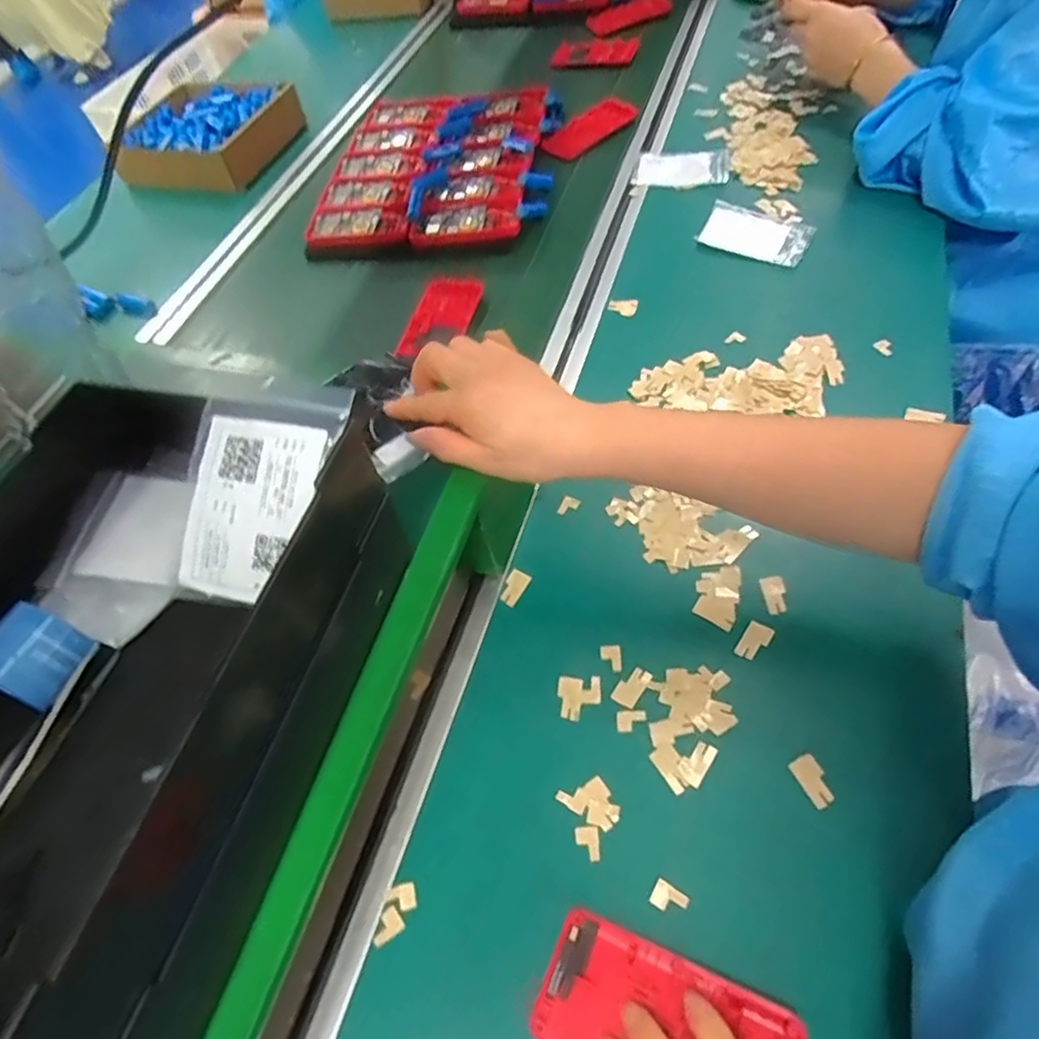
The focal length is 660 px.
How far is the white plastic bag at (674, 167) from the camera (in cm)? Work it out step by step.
Endpoints: (634, 173), (729, 169)
Real span ≈ 11.1 cm
Span in the image = sqrt((729 - 634)^2 + (173 - 169)^2) = 95 px
Depth = focal length * real span / span in the image = 660 * 11.1 / 95 = 77.1 cm
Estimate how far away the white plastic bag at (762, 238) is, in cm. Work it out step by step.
Endpoints: (705, 222), (807, 248)
Real span ≈ 10.8 cm
Span in the image = sqrt((807 - 705)^2 + (248 - 222)^2) = 105 px
Depth = focal length * real span / span in the image = 660 * 10.8 / 105 = 67.9 cm
